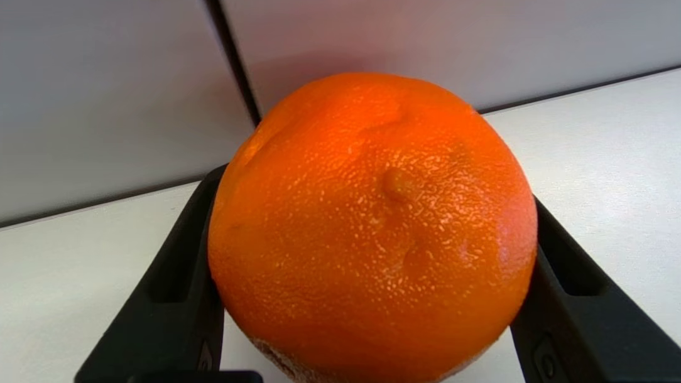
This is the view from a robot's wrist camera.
quick q: the grey panelled wall at (48, 87) farther from cam than the white table at (626, 169)? Return JSON. -> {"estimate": false}
Tell which is farther away: the spot at (70, 115) or the spot at (635, 222). Return JSON. -> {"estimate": "spot at (635, 222)"}
How far away from the viewer does the spot at (504, 209) sit? I need it in cm. Return JSON. -> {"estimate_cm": 7}
The spot at (32, 248) is it farther from camera than the spot at (673, 77)? Return JSON. -> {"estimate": false}
For this image, determine the depth of the spot at (499, 22). I need it in cm. Return JSON. -> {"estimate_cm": 12}
Find the real distance, not the image one, between the spot at (90, 346) and the grey panelled wall at (48, 87). I need it in cm. Return JSON. -> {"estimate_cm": 10}
